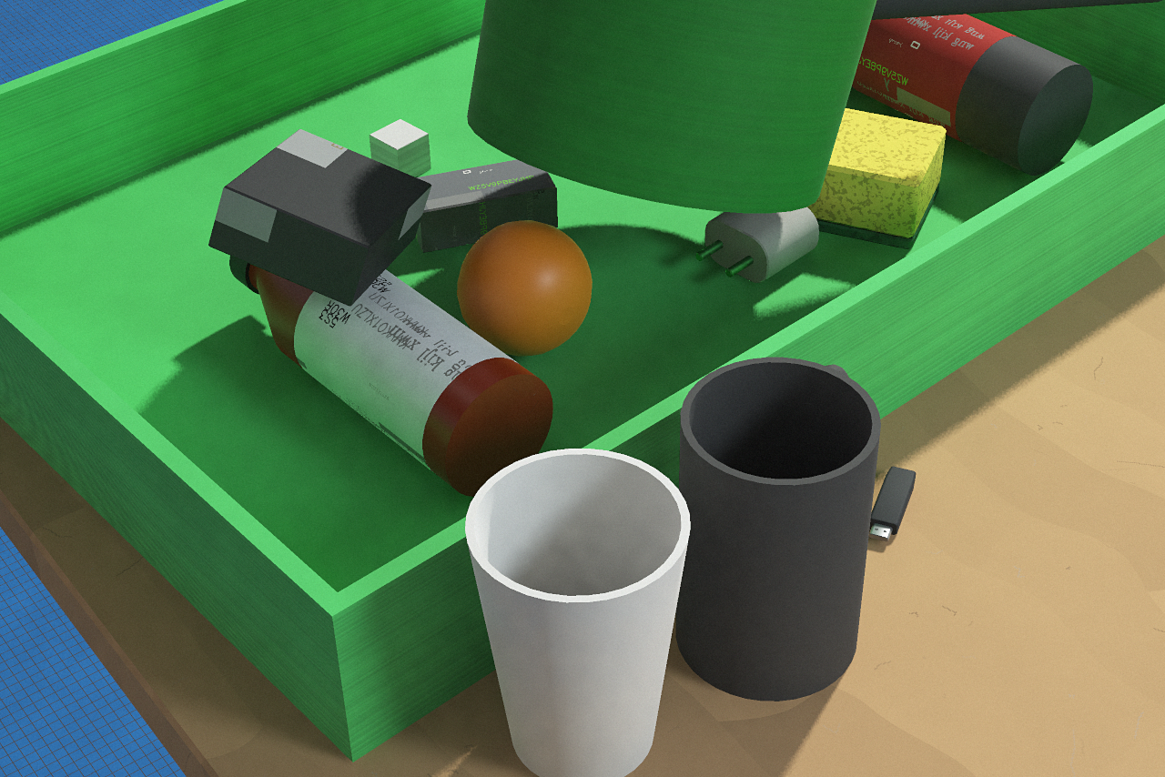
Q1. What distance is the box at <319, 216> from the camera at? Measure in inches. Number only.
A1. 30.5

Q2. Would the cup at <588, 645> be farther from the viewpoint than the cube at <401, 147>? Return a boolean.
A2. false

Q3. The spot at pixel <689, 3> — depth? Measure in inches. Number only.
A3. 29.5

Q4. Distance of the spot at pixel <817, 239> from the lens? Measure in inches. Number only.
A4. 35.5

Q5. Straight-line distance, the cube at <401, 147> to the box at <319, 216>? Measure in inches. Number only.
A5. 7.4

